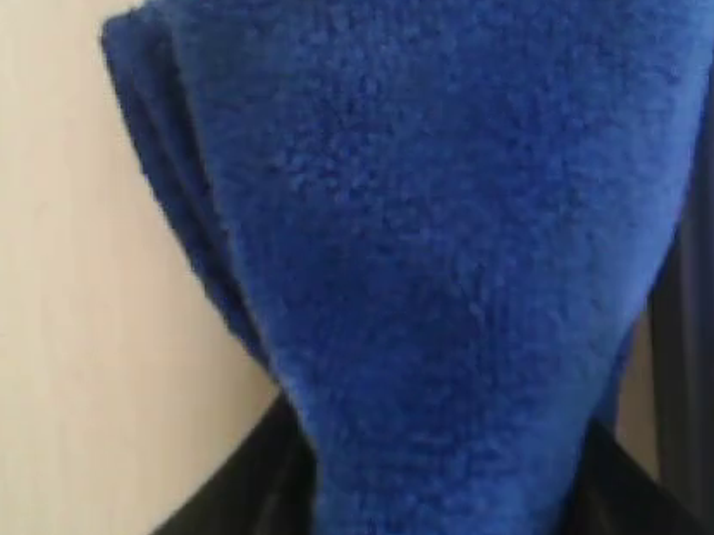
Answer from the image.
**What's the distance to the cloth seen at x=451, y=190 from the camera position? It may not be in the frame, in which case answer can't see it.**
Close to 0.074 meters.

**Would you say the spot at pixel x=303, y=202 is behind the spot at pixel x=74, y=472, depth-wise, from the camera's view?**
no

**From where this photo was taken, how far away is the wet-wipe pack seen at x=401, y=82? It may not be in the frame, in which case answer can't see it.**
can't see it

